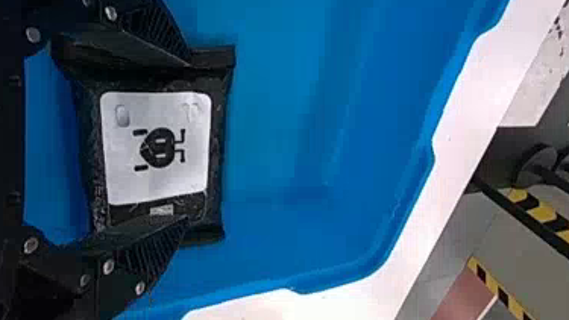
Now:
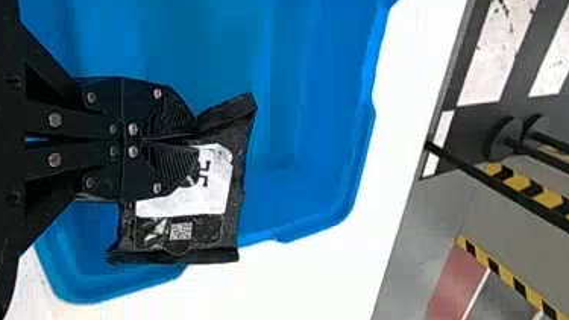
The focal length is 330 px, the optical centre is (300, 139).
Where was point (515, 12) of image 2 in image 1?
[568, 35]
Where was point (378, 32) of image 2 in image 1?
[457, 65]
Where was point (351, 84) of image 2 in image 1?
[410, 121]
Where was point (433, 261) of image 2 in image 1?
[440, 280]
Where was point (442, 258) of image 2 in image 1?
[450, 278]
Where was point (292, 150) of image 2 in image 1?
[323, 180]
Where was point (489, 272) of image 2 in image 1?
[495, 300]
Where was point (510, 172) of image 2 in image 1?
[536, 201]
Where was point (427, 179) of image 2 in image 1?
hidden
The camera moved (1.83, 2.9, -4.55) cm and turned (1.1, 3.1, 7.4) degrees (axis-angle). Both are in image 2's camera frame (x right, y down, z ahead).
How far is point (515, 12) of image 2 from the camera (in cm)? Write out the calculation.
Same point in image 1: (568, 35)
Lens distortion: small
With the camera's turn undone = (568, 35) rotated by (-1.1, -3.1, -7.4) degrees = (524, 15)
Parallax in x = 524 - 515 = 9 px, too small to triangulate
Estimated depth: about 166.1 cm
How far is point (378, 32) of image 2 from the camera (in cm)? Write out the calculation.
Same point in image 1: (457, 65)
Lens distortion: small
With the camera's turn undone = (457, 65) rotated by (-1.1, -3.1, -7.4) degrees = (425, 55)
Parallax in x = 425 - 378 = 47 px
Pixels from centre = 425 - 300 = 125 px
Depth = (focal length * move right - pixels from centre * move ahead) / parallax = (330 * 1.83 - 125 * (-4.55)) / 47 = (603.9 - (-568.75)) / 47 = 1172.65 / 47 = 25.0 cm
